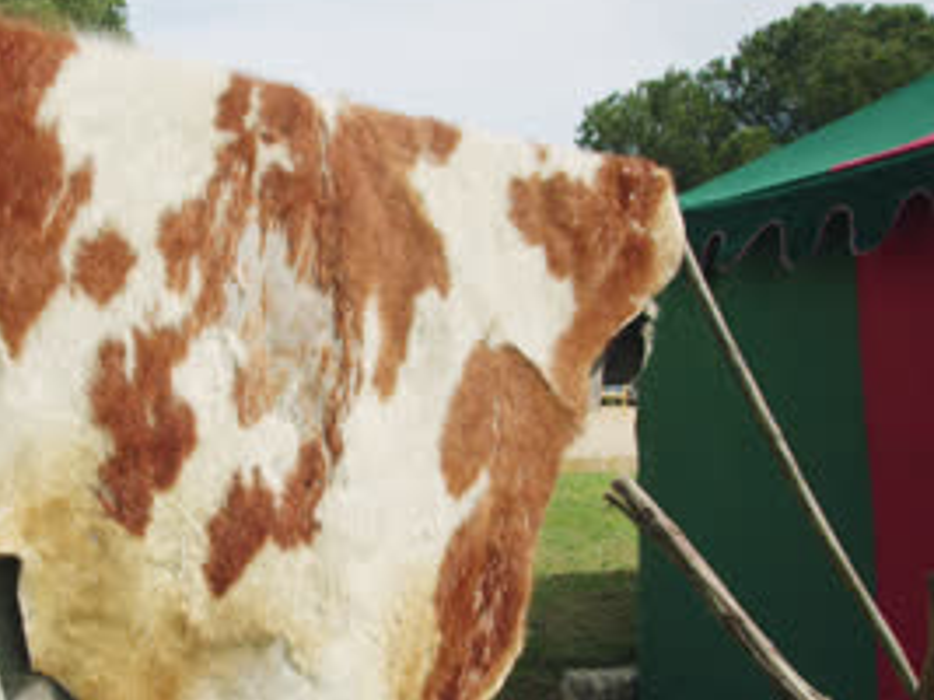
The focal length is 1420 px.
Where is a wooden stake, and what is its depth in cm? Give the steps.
Pixel: (799, 477)
Edges: (683, 257), (911, 691)
Apparent span = sqrt((911 - 683)^2 + (691 - 257)^2) = 490 px
True span: about 128.1 cm
Depth = focal length * true span / apparent span = 1420 * 128.1 / 490 = 371.2 cm
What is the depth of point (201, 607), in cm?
284.6
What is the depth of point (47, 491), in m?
2.740
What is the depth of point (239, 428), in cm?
288.6
